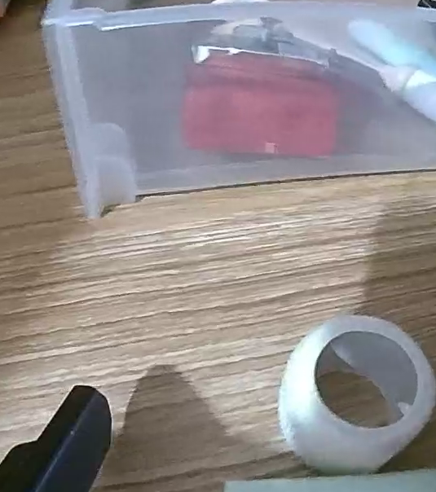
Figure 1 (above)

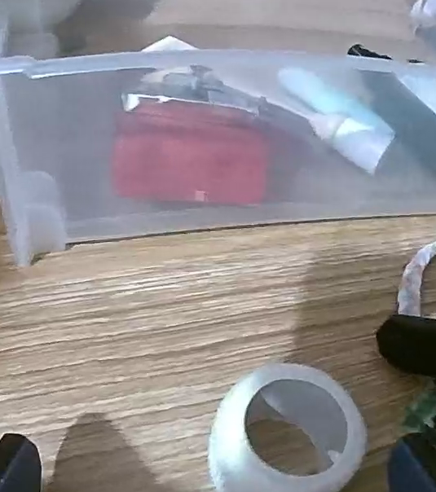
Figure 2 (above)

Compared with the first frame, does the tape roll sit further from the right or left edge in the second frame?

Right

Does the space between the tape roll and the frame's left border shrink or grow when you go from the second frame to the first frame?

Grow

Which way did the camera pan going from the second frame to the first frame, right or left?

Left

